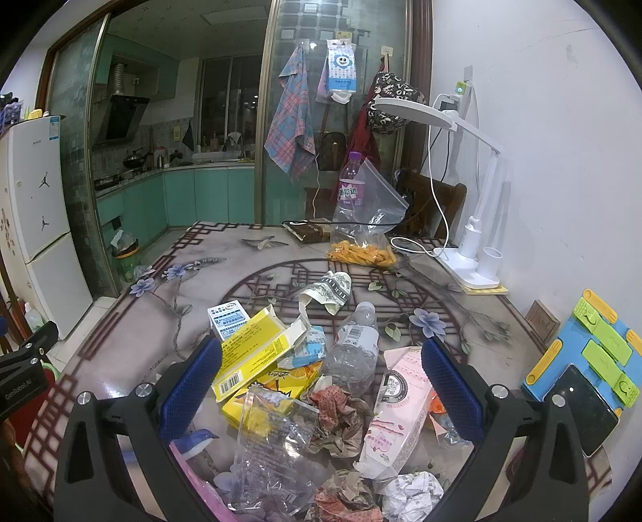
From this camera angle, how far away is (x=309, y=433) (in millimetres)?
180

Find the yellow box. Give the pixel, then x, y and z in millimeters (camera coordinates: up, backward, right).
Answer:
(250,353), at (-89, -249, -76)

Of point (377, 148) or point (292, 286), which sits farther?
point (377, 148)

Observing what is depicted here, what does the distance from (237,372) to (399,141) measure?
1.167 metres

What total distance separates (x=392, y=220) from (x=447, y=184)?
39.8 cm

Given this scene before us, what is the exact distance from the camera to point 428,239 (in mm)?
761

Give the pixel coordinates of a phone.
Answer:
[578,406]

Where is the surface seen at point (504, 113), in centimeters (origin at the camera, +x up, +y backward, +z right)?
(44.5, -44.5, 51.4)

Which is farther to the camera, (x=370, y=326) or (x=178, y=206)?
(x=178, y=206)

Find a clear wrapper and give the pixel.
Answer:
[276,446]

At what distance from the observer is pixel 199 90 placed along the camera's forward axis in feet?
7.401

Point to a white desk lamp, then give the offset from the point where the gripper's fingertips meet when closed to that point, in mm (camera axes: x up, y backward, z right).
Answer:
[469, 249], offset (96, -460, 403)

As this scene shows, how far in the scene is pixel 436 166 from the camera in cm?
86.9

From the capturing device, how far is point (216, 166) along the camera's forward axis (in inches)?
91.62

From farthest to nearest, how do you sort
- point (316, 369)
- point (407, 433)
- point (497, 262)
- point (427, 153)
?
1. point (427, 153)
2. point (497, 262)
3. point (316, 369)
4. point (407, 433)

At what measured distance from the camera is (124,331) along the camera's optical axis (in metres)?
0.300

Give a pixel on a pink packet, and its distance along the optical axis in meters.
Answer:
(395, 410), 0.182 meters

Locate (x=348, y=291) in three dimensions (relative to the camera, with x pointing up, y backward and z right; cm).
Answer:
(-3.5, -42.7, 4.7)

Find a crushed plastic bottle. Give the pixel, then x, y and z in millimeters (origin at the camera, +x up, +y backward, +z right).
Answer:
[353, 353], at (-88, -253, 34)

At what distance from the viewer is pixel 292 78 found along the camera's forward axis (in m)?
0.836

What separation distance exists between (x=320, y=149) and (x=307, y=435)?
108.0 centimetres

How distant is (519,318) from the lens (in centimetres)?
41.3

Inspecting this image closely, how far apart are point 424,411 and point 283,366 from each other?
0.483 feet
